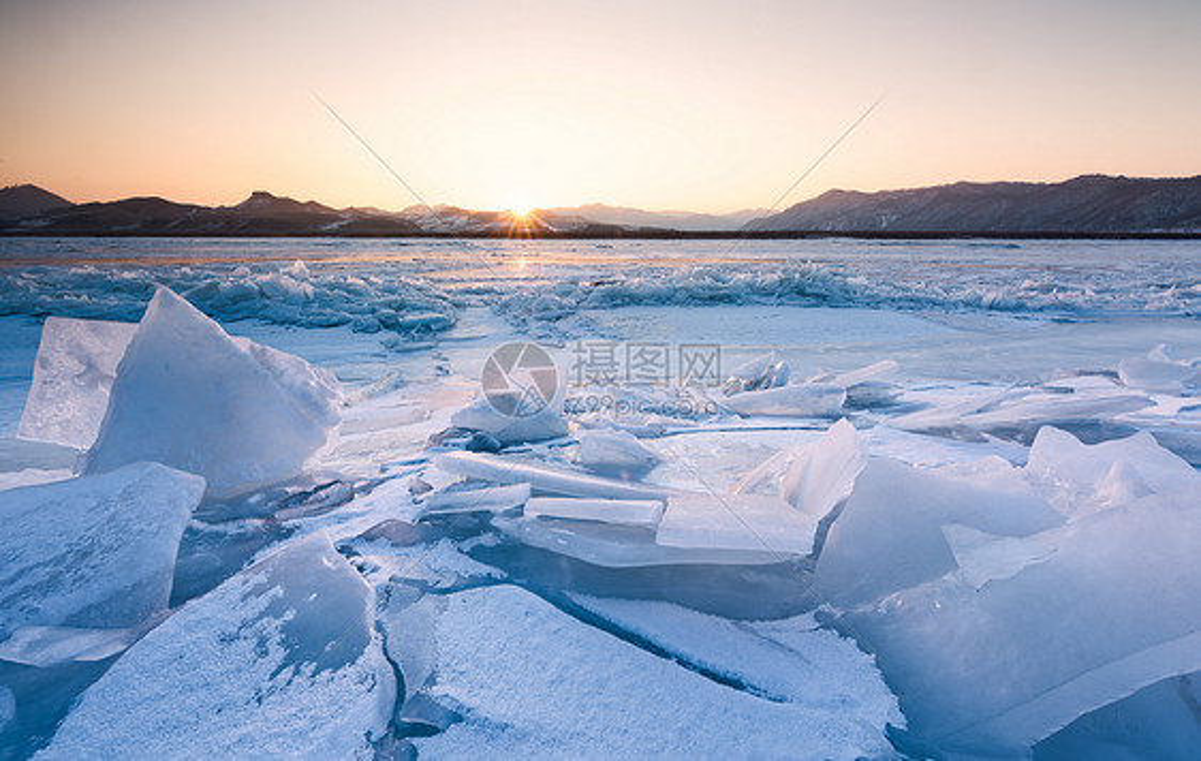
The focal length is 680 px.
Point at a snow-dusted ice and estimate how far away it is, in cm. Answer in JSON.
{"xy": [212, 405], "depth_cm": 191.5}
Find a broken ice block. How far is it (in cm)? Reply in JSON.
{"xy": [759, 655], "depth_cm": 126.2}
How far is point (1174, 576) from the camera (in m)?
1.149
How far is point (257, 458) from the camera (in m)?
1.926
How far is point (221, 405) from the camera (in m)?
1.922
